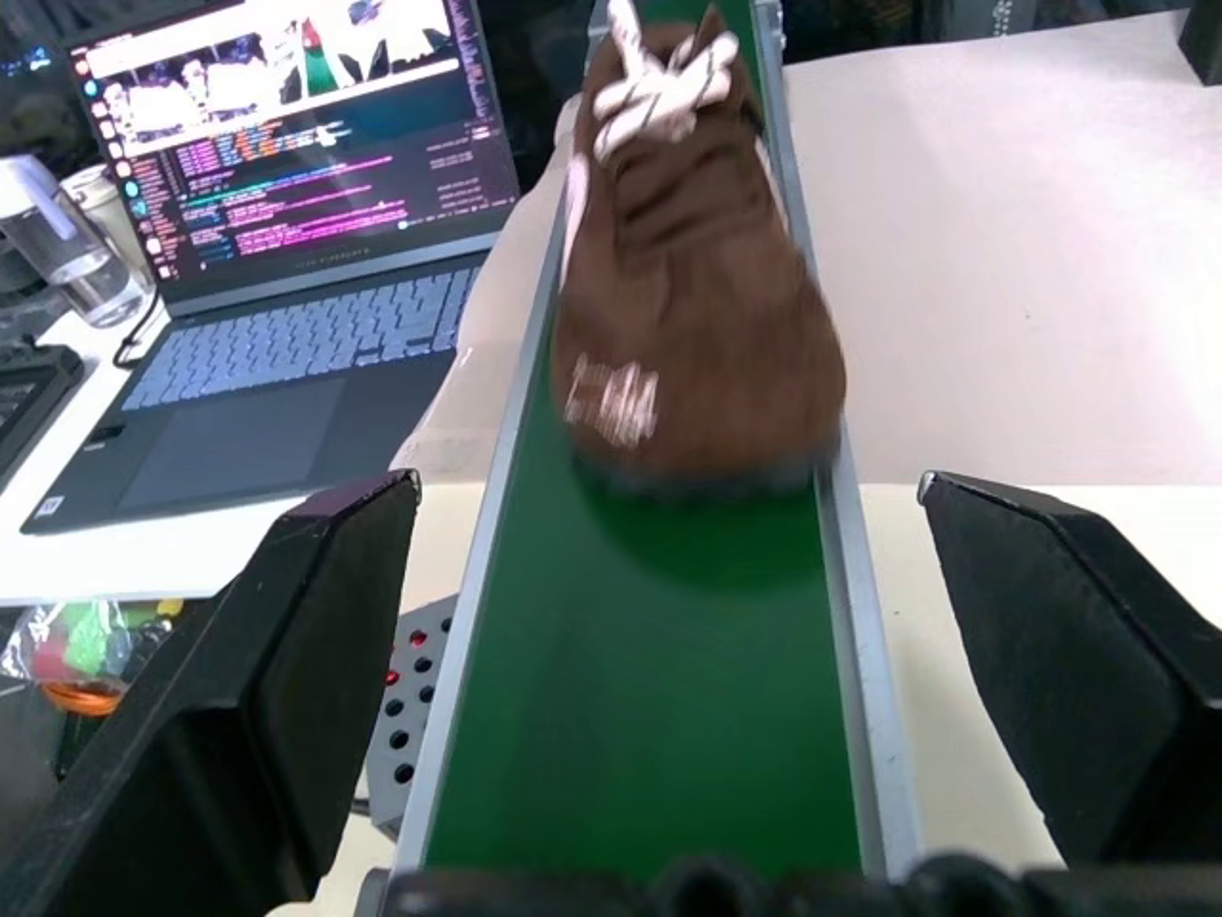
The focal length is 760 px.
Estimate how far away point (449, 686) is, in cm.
13.7
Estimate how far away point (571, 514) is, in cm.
15.9
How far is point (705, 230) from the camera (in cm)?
15.1
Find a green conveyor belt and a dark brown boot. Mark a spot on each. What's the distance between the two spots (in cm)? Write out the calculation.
Green conveyor belt: at (722, 715), depth ≈ 12.2 cm
Dark brown boot: at (697, 363), depth ≈ 14.5 cm
Difference in the image plane ≈ 6.0 cm
Depth difference = 14.5 − 12.2 = 2.3 cm
Straight-line distance = √(difference in the image plane² + depth difference²) = √(6.0² + 2.3²) = 6.4 cm
